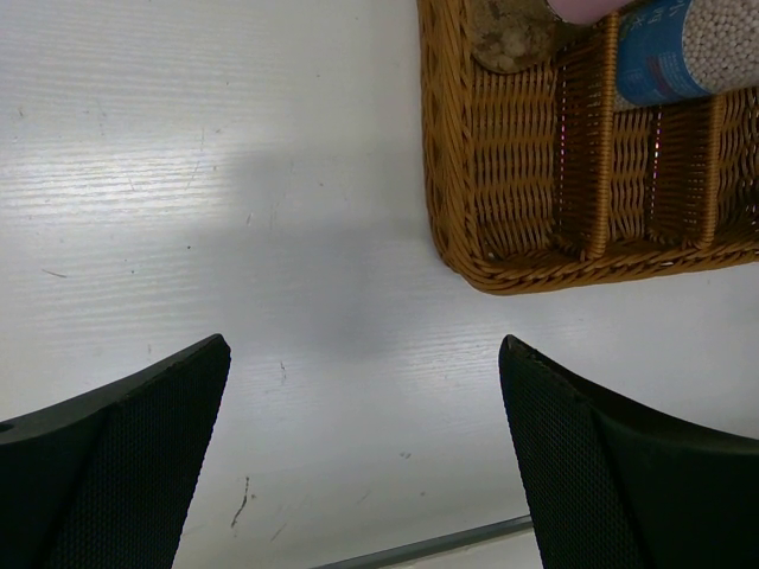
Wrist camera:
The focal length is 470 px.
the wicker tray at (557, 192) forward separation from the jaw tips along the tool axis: 18.5 centimetres
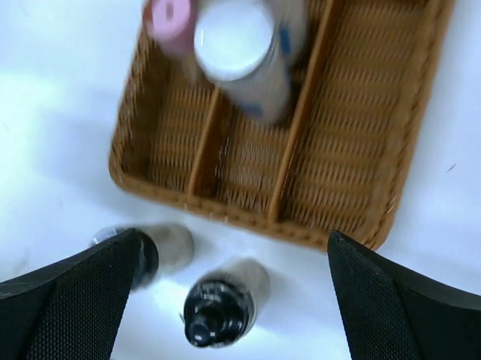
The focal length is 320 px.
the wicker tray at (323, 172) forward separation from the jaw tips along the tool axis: 16.3 centimetres
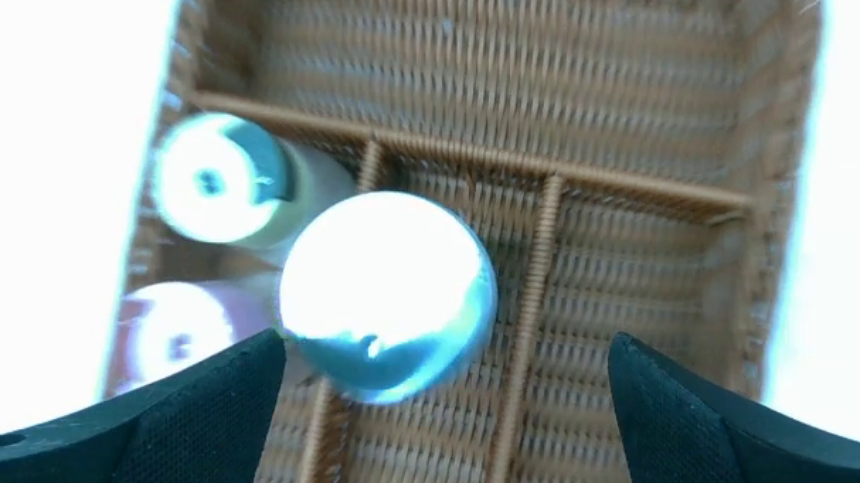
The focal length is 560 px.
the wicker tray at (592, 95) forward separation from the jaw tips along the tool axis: 18.3 centimetres
